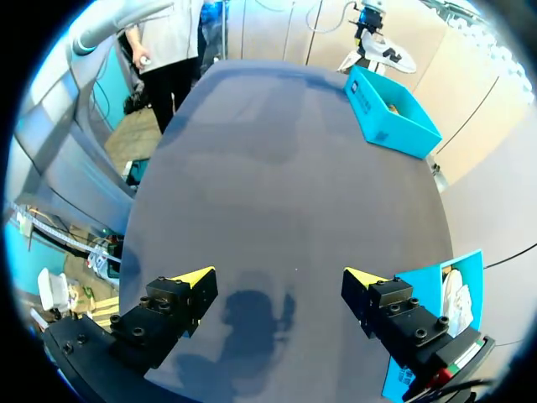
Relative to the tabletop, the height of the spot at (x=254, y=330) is 0.0 centimeters.
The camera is 33.9 centimeters above the tabletop.
